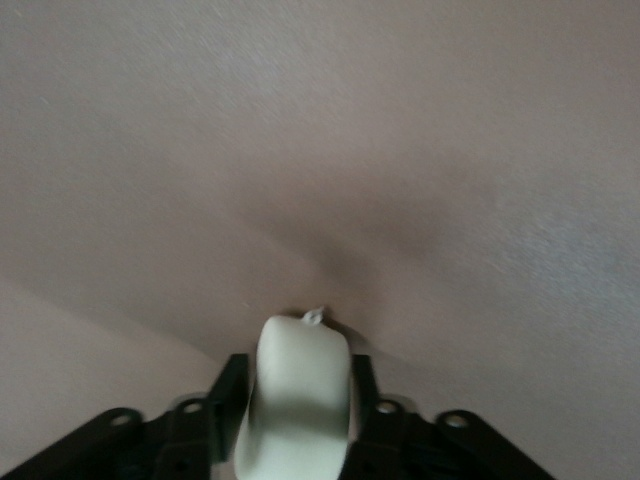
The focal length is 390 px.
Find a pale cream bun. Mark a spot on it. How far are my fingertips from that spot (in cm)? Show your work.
Where the fingertips would meet: pixel (298, 390), depth ≈ 16.4 cm
Pale cream bun: pixel (300, 400), depth ≈ 12.7 cm
Forward = object depth - fingertip depth = 12.7 - 16.4 = -3.7 cm
Right of the fingertips ≈ 0.3 cm
Down from the fingertips ≈ -1.1 cm
Total distance = √(forward² + right² + down²) = √((-3.7)² + 0.3² + (-1.1)²) = 3.9 cm
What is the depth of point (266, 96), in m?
0.136
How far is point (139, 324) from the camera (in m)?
0.166
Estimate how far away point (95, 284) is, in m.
0.162
